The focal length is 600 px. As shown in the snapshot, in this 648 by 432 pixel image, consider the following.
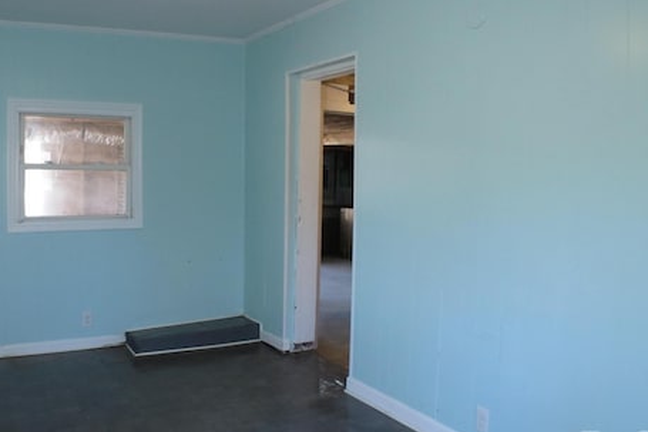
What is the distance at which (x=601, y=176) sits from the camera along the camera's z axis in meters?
2.45

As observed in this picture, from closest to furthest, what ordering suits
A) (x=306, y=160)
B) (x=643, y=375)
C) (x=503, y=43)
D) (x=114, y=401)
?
(x=643, y=375) → (x=503, y=43) → (x=114, y=401) → (x=306, y=160)

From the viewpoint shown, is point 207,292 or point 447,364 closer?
point 447,364

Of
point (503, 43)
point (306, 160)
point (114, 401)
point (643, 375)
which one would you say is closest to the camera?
point (643, 375)

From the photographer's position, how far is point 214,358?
4.49 m

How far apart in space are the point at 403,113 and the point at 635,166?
1.34 metres

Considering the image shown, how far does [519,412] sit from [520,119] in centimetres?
132

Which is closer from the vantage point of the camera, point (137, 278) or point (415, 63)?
point (415, 63)

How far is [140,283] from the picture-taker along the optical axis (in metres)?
4.82

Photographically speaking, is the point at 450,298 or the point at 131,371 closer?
the point at 450,298

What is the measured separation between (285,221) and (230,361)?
3.71 feet

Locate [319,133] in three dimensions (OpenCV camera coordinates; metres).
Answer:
(-0.04, -0.63, 4.57)

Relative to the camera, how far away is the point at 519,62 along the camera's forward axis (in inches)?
109

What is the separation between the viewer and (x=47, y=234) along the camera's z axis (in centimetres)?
446

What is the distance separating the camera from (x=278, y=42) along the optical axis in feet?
15.1

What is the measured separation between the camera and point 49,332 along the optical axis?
4495 mm

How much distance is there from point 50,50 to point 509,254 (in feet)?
11.8

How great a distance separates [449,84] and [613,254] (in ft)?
3.84

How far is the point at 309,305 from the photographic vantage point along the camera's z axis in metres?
4.71

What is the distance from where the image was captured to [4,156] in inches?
168

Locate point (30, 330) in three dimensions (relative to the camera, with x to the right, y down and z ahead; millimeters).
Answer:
(-2250, 875, 4429)

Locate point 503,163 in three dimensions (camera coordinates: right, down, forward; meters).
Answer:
(0.82, -0.24, 2.84)

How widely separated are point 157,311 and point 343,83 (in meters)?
3.21
